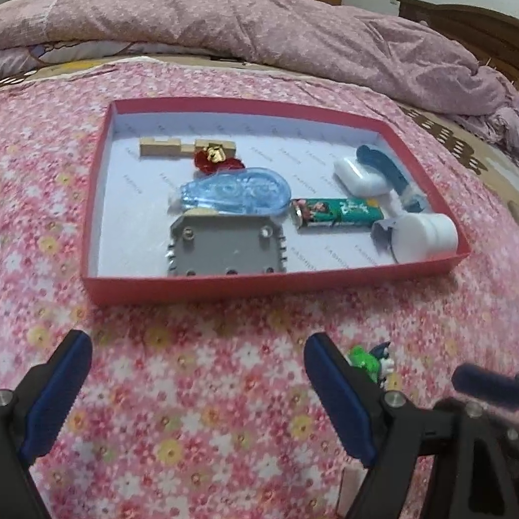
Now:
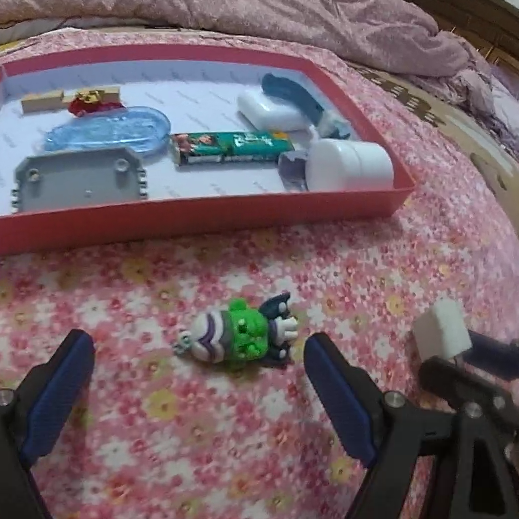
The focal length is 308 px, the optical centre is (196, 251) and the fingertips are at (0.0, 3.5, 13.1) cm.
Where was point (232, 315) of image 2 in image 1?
[356, 357]
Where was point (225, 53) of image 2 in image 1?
[317, 112]
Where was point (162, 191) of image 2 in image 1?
[290, 252]
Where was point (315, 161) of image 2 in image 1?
[402, 231]
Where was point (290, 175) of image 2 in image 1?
[380, 239]
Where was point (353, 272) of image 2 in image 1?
[424, 321]
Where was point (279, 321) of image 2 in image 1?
[382, 361]
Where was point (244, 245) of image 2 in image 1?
[353, 301]
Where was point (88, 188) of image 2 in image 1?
[236, 248]
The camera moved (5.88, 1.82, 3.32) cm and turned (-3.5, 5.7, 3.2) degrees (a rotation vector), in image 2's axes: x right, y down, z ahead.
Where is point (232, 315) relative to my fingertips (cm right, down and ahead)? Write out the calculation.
In image 1: (356, 357)
Lens distortion: too large to triangulate
Estimated depth ≈ 11.8 cm
Right of the camera = (x - centre x) * depth / focal length = (232 - 196) * 11.8 / 308 = 1.4 cm
Down from the camera = (y - centre y) * depth / focal length = (315 - 251) * 11.8 / 308 = 2.5 cm
From the fingertips = (right, down, depth) - fingertips = (1.4, 2.5, 11.8) - (0.0, 3.5, 13.1) = (1.4, -1.0, -1.3) cm
Between the fingers? maybe
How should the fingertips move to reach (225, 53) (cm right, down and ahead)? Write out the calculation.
In image 1: (317, 112)
Lens distortion: too large to triangulate
Estimated depth ≈ 22.9 cm
Right of the camera ≈ 2.6 cm
Down from the camera ≈ -17.4 cm
From the fingertips = (right, down, depth) - fingertips = (2.6, -17.4, 22.9) - (0.0, 3.5, 13.1) = (2.6, -20.9, 9.8) cm
Between the fingers? no
